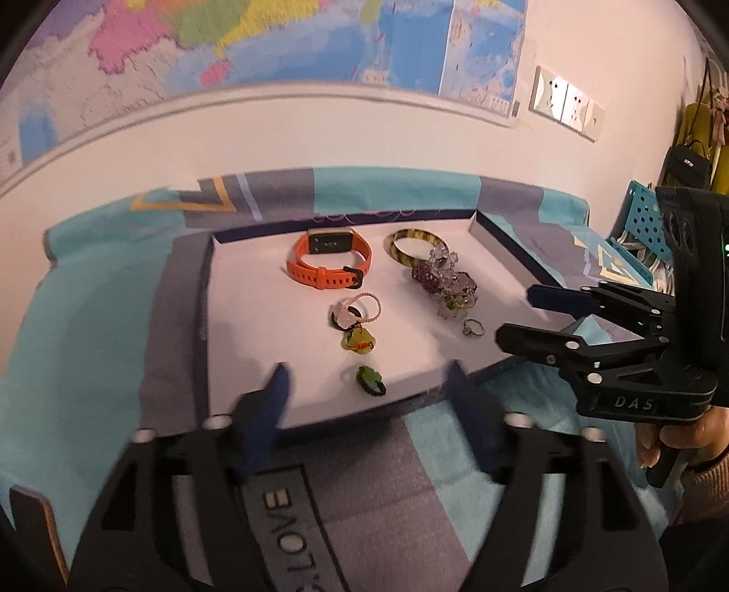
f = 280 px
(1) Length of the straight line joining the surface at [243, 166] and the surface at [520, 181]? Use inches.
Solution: roughly 17.9 in
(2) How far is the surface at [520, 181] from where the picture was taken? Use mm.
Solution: roughly 428 mm
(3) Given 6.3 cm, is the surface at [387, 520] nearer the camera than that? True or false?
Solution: false
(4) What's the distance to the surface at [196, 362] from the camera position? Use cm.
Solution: roughly 13.1 cm
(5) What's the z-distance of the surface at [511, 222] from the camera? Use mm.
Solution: roughly 360 mm
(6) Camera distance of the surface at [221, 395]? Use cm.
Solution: roughly 14.7 cm
